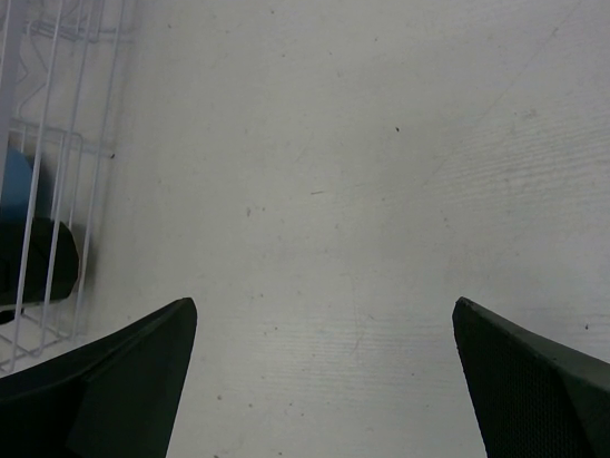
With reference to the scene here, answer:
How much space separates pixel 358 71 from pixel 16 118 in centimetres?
40.2

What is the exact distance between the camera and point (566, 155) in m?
0.249

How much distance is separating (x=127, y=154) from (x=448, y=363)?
335mm

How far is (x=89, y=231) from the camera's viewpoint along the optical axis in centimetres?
44.6

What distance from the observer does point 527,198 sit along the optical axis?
0.850ft

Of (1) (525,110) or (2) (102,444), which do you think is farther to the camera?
(1) (525,110)

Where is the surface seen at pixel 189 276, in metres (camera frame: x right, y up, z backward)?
(-0.100, -0.042, -0.386)

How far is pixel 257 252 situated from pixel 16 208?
25.6 centimetres

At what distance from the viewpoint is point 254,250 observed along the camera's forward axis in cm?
35.4

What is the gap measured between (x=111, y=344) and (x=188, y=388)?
1.037 ft

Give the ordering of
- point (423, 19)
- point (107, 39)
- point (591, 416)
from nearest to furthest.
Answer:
point (591, 416) → point (423, 19) → point (107, 39)

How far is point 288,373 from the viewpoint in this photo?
34.0 cm

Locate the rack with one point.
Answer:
[27,166]

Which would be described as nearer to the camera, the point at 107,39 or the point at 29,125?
the point at 107,39

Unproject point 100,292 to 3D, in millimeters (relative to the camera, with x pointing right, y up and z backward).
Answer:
(-203, -63, -441)

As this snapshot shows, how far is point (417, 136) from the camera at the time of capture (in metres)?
0.290

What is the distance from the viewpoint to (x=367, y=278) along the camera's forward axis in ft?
1.012

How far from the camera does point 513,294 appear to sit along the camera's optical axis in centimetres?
26.3
